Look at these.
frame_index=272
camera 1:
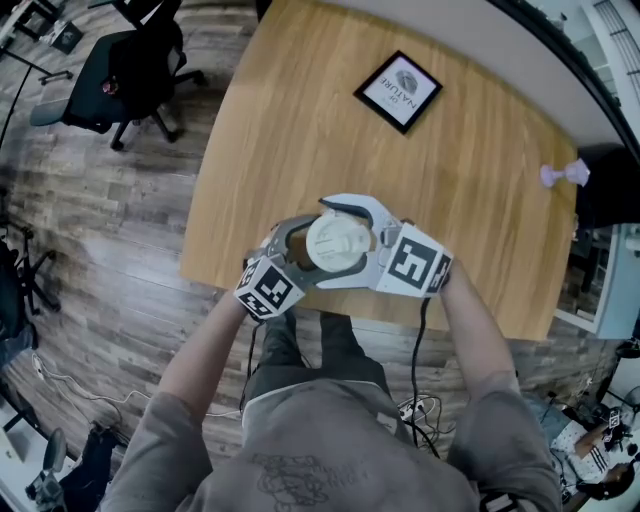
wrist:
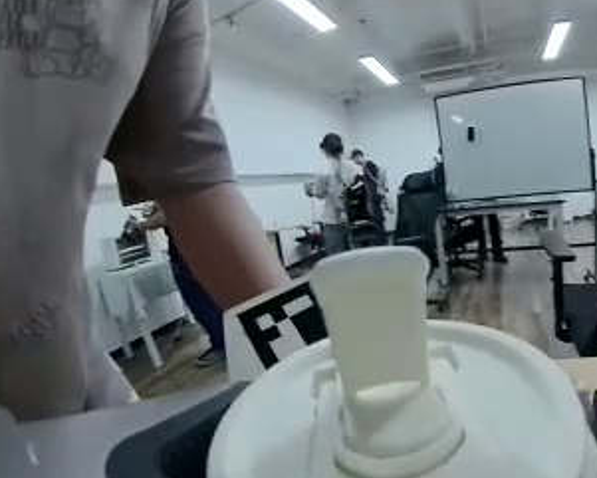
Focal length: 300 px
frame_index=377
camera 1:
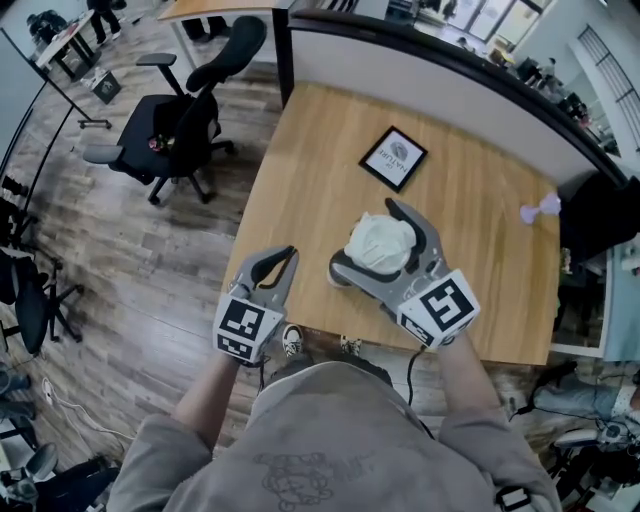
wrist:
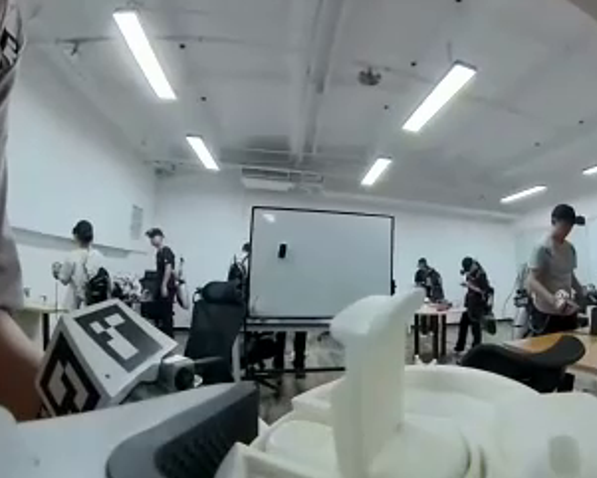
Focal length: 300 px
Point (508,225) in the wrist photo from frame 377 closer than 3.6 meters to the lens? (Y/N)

N

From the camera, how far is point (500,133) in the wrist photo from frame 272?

1.89 meters from the camera.

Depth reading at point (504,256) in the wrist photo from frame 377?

Point (504,256) in the wrist photo from frame 377 sits about 5.11 meters away.

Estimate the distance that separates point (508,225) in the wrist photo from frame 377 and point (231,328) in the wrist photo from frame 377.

They're about 5.71 meters apart.

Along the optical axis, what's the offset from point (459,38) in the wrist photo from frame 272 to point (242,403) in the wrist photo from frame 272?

About -3.85 meters.

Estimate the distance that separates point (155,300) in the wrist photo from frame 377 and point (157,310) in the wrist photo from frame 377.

About 0.15 meters apart.

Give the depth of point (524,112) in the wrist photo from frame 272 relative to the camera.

Depth: 1.74 meters.

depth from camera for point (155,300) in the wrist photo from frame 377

Maybe 4.85 meters.

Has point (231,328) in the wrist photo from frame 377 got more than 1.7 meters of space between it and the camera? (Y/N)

Y

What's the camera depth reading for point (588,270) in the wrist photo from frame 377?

Roughly 3.70 meters.

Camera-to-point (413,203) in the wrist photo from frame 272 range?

Point (413,203) in the wrist photo from frame 272 sits about 2.24 meters away.

